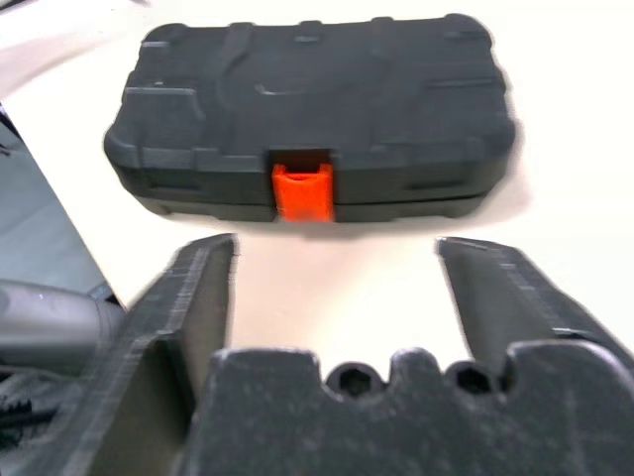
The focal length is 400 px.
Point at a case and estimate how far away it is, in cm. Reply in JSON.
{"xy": [317, 99], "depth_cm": 22.6}
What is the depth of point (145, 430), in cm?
6.1
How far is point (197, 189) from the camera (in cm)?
21.6
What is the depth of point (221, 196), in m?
0.220
